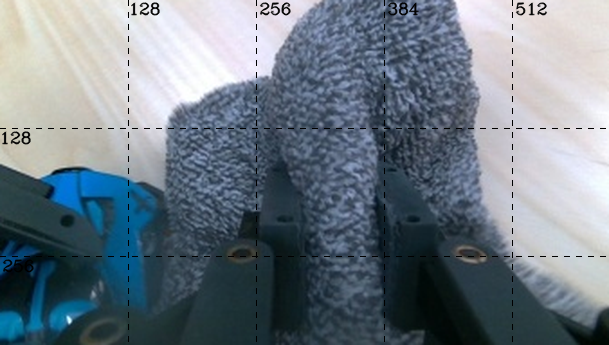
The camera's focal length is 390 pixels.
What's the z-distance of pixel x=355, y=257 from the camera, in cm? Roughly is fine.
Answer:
7
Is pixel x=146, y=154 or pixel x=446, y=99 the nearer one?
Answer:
pixel x=446, y=99
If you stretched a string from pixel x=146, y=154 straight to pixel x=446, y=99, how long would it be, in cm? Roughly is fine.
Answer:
11
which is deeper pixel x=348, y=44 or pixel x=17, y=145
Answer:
pixel x=17, y=145
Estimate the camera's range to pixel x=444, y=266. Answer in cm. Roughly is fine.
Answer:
6
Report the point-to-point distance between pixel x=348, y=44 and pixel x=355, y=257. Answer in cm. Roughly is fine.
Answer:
4
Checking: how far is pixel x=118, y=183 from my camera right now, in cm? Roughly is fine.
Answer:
13
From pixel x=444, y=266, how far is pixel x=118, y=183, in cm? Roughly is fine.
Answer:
11
